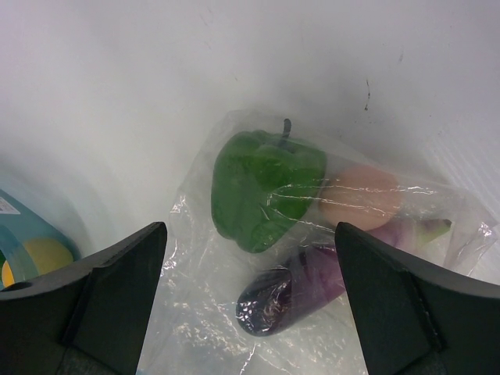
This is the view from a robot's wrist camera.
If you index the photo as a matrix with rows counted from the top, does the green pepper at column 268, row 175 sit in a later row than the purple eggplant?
no
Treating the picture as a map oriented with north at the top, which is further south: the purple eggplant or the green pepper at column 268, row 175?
the purple eggplant
